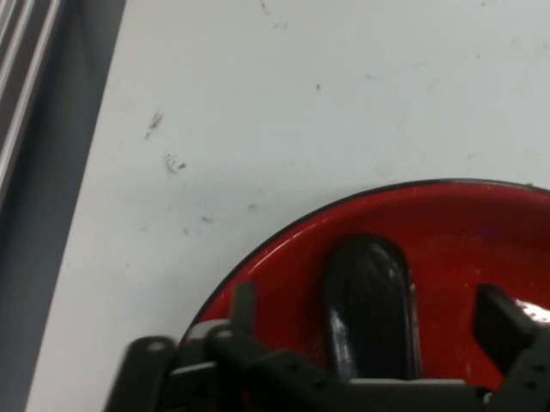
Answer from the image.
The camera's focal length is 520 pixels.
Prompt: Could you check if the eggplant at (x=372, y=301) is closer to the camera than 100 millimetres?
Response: no

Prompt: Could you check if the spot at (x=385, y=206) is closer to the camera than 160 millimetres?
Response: no

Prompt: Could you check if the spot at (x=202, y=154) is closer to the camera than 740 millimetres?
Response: yes

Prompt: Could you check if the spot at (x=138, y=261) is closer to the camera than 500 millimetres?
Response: yes

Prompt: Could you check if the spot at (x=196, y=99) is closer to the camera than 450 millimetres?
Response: yes

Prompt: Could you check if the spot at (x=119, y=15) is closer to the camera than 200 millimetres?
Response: no

